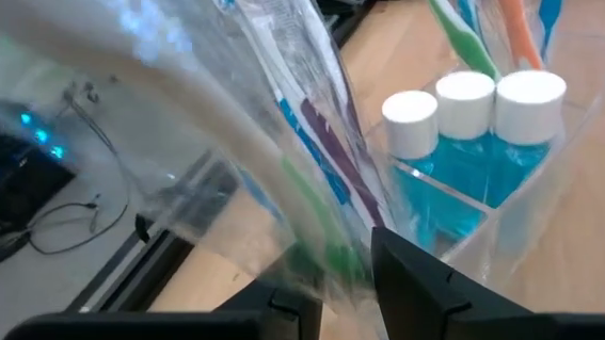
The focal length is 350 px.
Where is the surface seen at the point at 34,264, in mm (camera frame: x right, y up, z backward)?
(-1215, -432, -1585)

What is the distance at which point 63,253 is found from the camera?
1582 millimetres

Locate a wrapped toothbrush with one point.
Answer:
(312,185)

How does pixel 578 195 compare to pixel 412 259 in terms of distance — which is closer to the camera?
pixel 412 259

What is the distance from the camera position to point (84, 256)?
152.8cm

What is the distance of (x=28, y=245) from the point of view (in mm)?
1695

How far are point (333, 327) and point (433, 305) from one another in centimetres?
12.9

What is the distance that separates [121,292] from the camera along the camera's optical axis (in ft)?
0.695

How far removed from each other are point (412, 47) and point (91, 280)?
5.076 ft

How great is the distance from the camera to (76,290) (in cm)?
139.8

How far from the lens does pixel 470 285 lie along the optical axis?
0.218 feet

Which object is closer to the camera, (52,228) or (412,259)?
(412,259)

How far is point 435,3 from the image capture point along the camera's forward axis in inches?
5.63

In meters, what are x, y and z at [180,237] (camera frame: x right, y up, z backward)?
(-0.081, -0.045, -0.233)

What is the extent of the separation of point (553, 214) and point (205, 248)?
0.211 meters

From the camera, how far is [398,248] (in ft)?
0.281

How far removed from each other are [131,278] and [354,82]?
0.832 ft
